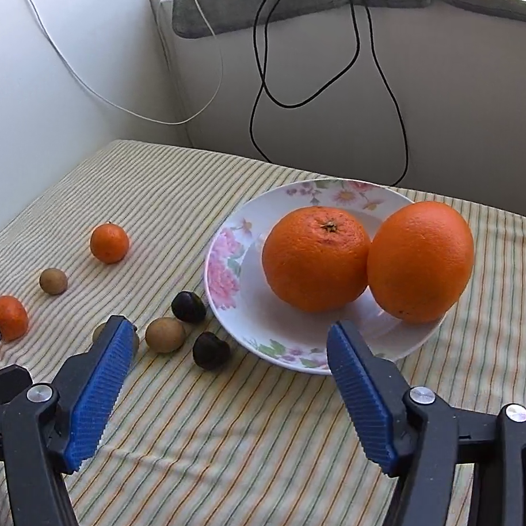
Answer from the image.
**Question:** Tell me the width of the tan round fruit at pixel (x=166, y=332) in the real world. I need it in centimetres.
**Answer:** 2.8

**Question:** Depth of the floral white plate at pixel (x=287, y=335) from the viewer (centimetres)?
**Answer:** 21.0

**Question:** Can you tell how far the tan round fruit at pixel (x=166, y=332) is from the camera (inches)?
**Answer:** 9.0

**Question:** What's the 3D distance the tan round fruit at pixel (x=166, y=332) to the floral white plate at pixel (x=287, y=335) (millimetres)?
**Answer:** 80

